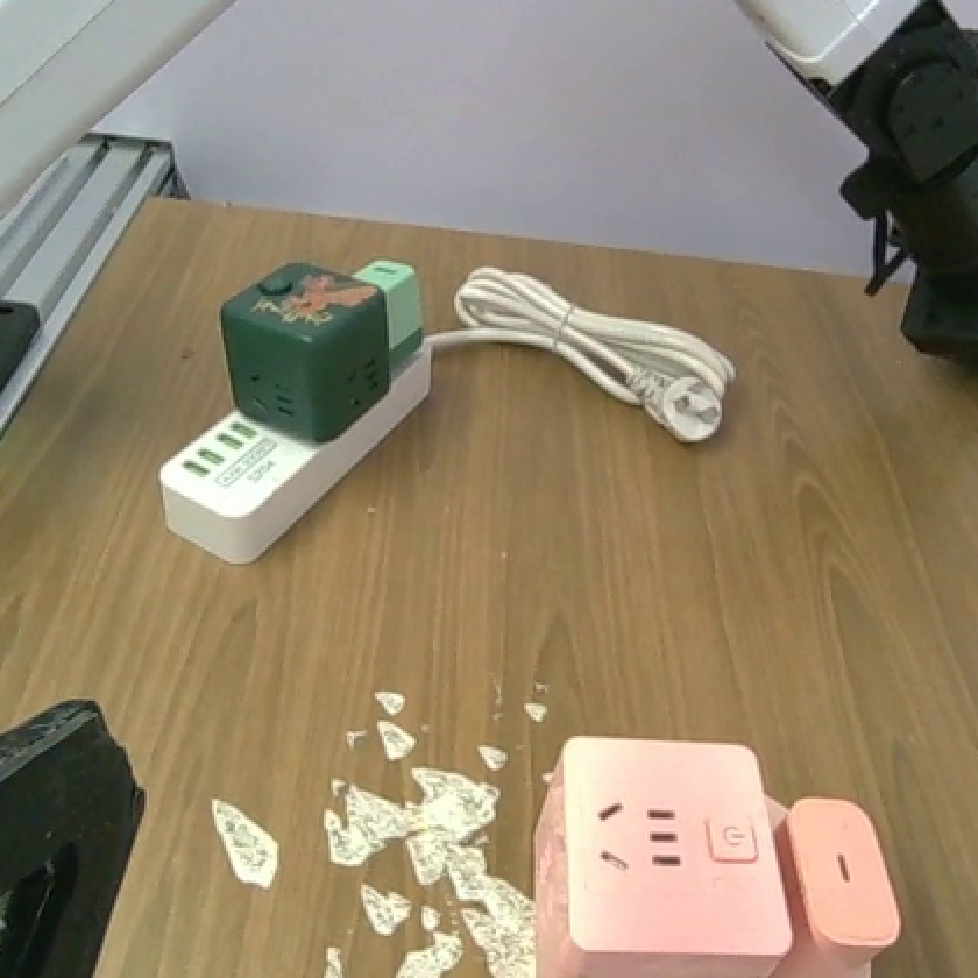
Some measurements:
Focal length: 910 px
In which direction, rightward or leftward from the camera, would a sideways sweep of the smooth pink plug seen at (841, 876) bring it into contact with the white power strip seen at (285, 469)?
Answer:
leftward
Assuming they are the same real size, which would fill more of this camera's frame, the smooth pink plug seen at (841, 876) or the white power strip seen at (285, 469)?
Answer:
the smooth pink plug
If the image were flipped only top to bottom, which side of the white power strip seen at (285, 469) would the smooth pink plug seen at (841, 876) be on, right or left?
Answer:
right
